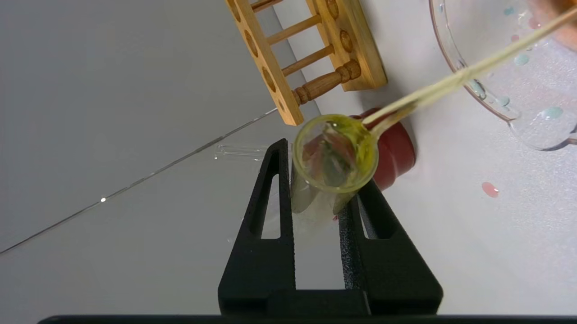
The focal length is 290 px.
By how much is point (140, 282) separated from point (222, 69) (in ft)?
1.153

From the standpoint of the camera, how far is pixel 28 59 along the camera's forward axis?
0.361 metres

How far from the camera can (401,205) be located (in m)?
0.347

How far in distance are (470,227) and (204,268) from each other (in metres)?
0.386

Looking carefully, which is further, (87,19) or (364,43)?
(87,19)

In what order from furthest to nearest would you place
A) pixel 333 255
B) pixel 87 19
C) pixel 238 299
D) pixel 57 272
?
1. pixel 333 255
2. pixel 57 272
3. pixel 87 19
4. pixel 238 299

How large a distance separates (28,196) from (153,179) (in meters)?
0.159

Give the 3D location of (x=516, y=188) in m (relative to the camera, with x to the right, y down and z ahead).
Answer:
(0.139, 0.017, 0.174)

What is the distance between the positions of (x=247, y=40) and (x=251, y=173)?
25.5cm

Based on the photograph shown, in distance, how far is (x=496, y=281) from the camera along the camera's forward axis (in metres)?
0.242

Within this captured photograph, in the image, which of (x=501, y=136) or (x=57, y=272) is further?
(x=57, y=272)

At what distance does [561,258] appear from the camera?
0.169m

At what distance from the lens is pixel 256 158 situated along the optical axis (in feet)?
1.493

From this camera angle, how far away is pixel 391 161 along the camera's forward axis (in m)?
0.250

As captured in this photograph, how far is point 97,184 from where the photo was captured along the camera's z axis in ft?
1.339

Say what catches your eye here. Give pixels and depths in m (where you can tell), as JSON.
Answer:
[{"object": "pink droplet", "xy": [489, 189], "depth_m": 0.195}, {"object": "container", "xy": [532, 126], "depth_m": 0.102}, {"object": "thin yellow stream", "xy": [451, 81]}]

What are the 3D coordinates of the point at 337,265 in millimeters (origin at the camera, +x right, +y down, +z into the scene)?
(95, 193, 530)

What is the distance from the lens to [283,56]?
0.434m
